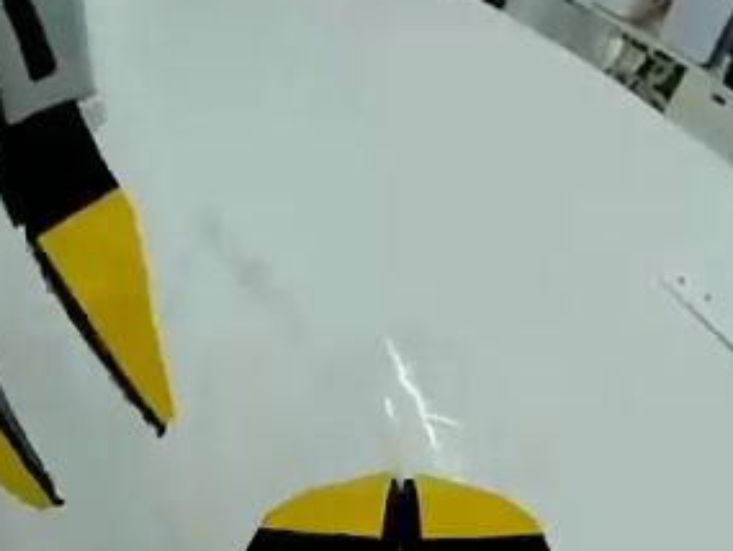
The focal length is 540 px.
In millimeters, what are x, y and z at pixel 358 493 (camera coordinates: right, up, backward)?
(-2, -43, -101)

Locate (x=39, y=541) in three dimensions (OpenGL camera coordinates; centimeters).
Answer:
(-13.7, -11.6, -18.0)

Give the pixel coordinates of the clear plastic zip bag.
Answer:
(402,387)

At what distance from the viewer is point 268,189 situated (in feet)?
1.322

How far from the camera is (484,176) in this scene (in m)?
0.522

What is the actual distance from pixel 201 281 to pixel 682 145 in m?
0.906

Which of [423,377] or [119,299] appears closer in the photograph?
[119,299]

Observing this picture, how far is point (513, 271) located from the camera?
416 mm

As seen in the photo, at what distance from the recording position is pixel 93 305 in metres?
0.100

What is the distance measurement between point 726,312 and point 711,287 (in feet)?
0.133

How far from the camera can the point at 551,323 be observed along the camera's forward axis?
384mm

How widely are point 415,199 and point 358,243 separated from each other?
8.9 centimetres

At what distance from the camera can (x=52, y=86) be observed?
0.317ft

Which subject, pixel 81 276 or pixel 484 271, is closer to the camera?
pixel 81 276

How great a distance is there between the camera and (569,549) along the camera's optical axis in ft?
0.813

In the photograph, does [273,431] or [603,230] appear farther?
[603,230]

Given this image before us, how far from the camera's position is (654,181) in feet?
2.214

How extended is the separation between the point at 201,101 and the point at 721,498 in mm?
534
